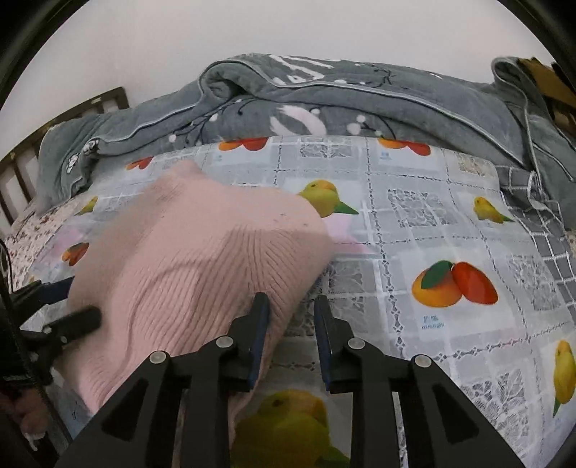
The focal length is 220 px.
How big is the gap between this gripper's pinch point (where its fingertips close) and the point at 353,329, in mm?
43

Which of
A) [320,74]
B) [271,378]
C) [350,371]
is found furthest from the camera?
[320,74]

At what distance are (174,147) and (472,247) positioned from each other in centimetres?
52.0

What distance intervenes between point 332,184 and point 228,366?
245mm

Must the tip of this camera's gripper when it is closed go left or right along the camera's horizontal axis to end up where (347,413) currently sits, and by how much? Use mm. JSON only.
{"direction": "right", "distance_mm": 29}

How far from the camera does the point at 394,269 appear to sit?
0.169 metres

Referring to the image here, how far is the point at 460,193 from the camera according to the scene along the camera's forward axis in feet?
0.787

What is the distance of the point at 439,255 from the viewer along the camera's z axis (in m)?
0.169

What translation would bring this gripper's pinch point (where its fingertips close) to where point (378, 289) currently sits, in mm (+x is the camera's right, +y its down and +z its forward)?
(64, -3, 27)

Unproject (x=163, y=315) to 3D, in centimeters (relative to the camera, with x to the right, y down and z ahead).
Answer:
(-7.1, 3.8, 10.3)

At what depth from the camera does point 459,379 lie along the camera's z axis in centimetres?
8.6

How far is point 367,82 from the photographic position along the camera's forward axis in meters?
0.288

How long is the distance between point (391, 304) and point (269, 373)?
95mm

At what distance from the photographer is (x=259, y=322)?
0.091 m

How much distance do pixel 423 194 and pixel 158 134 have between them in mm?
511

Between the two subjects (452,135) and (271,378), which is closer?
(271,378)

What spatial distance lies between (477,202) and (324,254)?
0.843 ft

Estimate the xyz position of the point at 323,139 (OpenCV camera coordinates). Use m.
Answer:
(0.043, -0.152, 0.290)

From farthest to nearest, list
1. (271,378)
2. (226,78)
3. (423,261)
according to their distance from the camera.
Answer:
(226,78), (423,261), (271,378)

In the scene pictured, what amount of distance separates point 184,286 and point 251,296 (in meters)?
0.040

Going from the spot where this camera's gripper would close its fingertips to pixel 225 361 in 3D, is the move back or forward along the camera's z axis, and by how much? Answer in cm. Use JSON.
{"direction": "back", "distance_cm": 6.0}

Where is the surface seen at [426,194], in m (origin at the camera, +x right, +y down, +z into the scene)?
(0.173, -0.067, 0.247)

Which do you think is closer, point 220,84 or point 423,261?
point 423,261

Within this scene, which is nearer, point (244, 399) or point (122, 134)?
point (244, 399)

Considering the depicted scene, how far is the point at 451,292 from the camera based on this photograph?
0.137m

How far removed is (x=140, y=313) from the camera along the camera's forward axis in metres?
0.102

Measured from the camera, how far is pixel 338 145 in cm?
28.0
